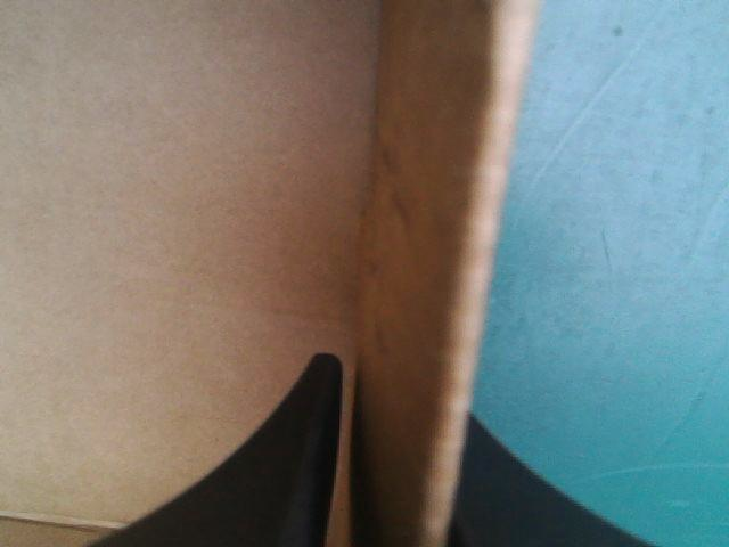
In this image, the depth of the spot at [596, 432] is roughly 6.7 in.
Of the spot at [137, 417] and the spot at [335, 125], the one sitting further away is the spot at [137, 417].
Comparing how far the spot at [588, 530] and the spot at [152, 368] are from the camera, the nearer is the spot at [588, 530].
The picture puts the spot at [701, 237] at a depth of 6.0 in.
